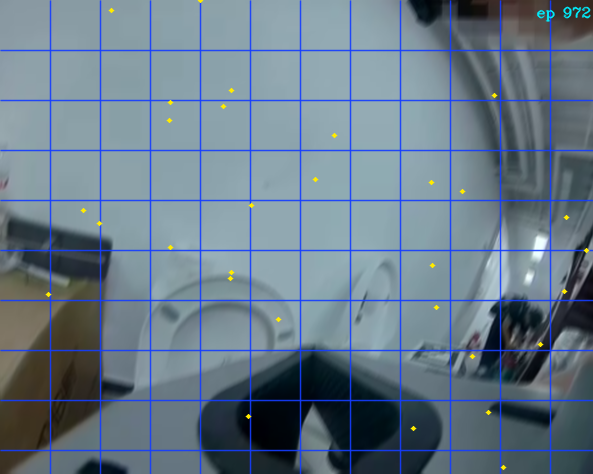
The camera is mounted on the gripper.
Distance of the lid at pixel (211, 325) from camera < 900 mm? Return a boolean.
True

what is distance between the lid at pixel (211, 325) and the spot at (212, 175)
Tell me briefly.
That's roughly 440 mm.

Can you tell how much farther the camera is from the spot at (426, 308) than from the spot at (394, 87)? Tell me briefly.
My estimate is 639 mm.

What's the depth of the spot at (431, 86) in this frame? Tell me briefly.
911 mm from the camera.

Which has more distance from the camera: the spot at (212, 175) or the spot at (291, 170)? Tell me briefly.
The more distant is the spot at (291, 170).

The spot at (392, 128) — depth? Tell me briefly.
Around 851 mm.

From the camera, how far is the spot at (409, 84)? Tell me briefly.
836 mm from the camera.

